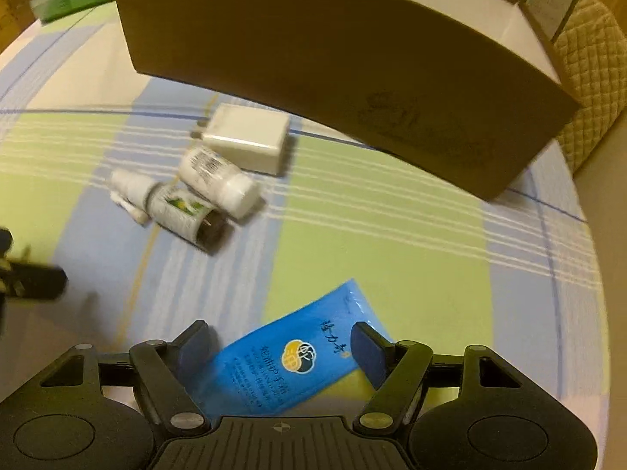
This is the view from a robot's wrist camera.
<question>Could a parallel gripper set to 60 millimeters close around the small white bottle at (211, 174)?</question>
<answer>yes</answer>
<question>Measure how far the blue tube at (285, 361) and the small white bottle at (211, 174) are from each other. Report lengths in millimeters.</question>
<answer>109 millimeters</answer>
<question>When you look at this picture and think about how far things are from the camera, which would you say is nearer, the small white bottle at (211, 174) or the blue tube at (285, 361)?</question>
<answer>the blue tube</answer>
